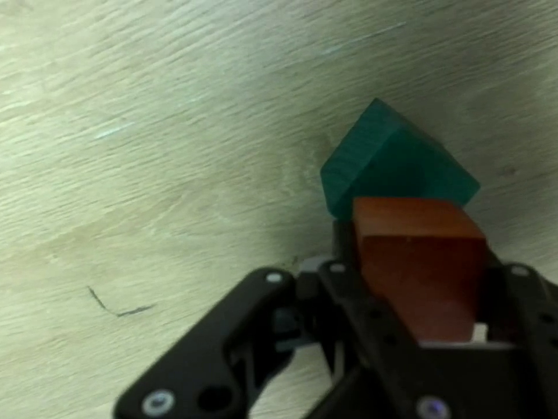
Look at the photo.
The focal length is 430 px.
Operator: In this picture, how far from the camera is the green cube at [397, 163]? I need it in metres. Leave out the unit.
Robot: 0.180
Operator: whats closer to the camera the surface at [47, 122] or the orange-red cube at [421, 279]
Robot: orange-red cube at [421, 279]
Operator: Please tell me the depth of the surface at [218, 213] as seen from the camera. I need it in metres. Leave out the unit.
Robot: 0.250
